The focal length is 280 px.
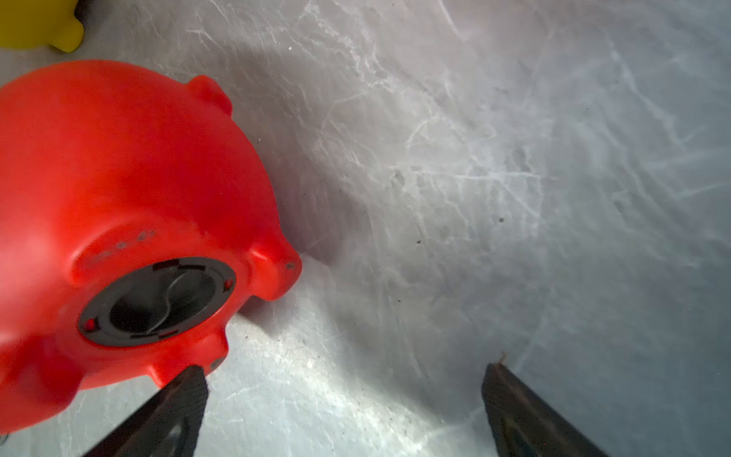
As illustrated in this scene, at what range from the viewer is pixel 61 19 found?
19.2cm

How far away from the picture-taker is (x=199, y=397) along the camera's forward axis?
0.090 m

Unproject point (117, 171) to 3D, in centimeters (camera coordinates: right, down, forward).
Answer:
(-6.4, -1.4, 6.7)

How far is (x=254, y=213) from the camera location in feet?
0.317

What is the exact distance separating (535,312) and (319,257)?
3.77 inches

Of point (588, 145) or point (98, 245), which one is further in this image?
point (588, 145)

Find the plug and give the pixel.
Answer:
[154, 299]

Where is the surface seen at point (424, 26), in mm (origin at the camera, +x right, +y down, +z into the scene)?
(29, -93, 140)

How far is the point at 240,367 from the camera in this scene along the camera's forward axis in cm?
14.9

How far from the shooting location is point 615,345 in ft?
0.368

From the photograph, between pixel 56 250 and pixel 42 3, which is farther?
pixel 42 3

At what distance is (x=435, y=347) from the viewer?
12.7 centimetres

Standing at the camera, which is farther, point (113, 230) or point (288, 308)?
point (288, 308)

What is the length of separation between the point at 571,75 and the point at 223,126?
0.462 feet

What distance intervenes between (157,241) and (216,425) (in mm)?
126

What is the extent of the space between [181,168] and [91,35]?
247 mm

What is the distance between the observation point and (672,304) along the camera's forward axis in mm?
109

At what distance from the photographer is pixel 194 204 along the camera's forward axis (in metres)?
0.078
